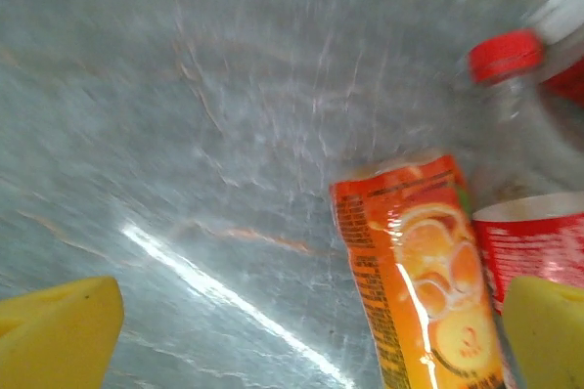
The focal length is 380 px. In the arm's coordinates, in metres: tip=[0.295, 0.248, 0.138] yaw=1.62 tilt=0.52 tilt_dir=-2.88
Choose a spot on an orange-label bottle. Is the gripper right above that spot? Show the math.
Orange-label bottle: pixel (426, 291)
Where the gripper would land: (335, 237)
Gap right in the picture ≈ 0.038 m
Gap up in the picture ≈ -0.018 m
Picture right, in the arm's axes = (cos(yaw), sin(yaw)) = (cos(1.62), sin(1.62)) = (-0.049, 0.999)
Picture up, in the arm's axes = (-sin(yaw), cos(yaw)) = (-0.999, -0.049)
Move = gap right · picture right + gap up · picture up = 0.038 · (-0.049, 0.999) + (-0.018) · (-0.999, -0.049) = (0.016, 0.039) m
New position = tip + move = (0.295, 0.248) + (0.016, 0.039) = (0.311, 0.287) m
Distance to move = √(0.016² + 0.039²) = 0.042 m
Lined up (within 0.02 m)? 0.042 ≥ 0.02, so no
